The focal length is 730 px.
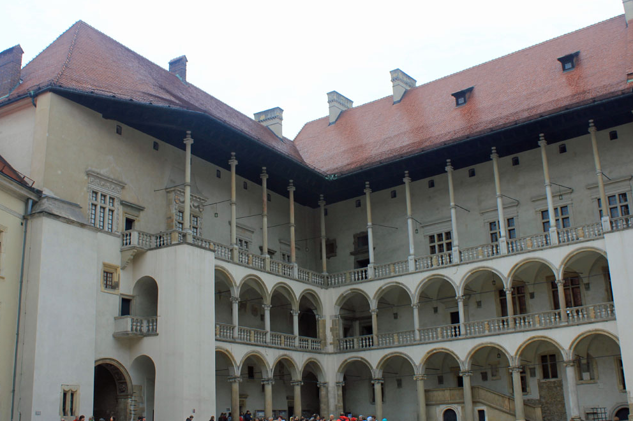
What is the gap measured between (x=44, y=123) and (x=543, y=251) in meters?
18.3

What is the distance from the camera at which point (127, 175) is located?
26.2 meters

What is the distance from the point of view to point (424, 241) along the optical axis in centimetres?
3248

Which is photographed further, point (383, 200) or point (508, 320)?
point (383, 200)

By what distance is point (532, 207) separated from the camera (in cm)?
2976

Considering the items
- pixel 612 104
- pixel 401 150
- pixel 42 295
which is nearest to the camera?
pixel 42 295

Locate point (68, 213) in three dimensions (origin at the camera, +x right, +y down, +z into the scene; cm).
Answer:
(-784, 10, 2308)

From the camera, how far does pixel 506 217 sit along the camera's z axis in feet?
100

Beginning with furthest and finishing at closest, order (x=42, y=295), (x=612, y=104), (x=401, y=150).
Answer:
1. (x=401, y=150)
2. (x=612, y=104)
3. (x=42, y=295)

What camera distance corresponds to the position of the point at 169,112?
84.5ft

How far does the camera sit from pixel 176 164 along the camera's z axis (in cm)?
2867

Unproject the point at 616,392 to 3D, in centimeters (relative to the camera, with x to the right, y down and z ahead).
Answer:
(1091, 661, 2654)

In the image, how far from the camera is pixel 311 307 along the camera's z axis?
3259 cm

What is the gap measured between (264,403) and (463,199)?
12112mm

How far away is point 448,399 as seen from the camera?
29.2 metres

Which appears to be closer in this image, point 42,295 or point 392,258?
point 42,295

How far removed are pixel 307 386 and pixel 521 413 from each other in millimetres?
10562

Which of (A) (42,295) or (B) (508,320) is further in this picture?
(B) (508,320)

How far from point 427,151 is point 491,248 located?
186 inches

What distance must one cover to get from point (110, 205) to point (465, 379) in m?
14.8

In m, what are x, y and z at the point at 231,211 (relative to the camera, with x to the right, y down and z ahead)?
(-3.45, 0.05, 29.58)

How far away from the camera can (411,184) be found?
33.3 meters

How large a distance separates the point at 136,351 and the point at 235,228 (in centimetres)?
722
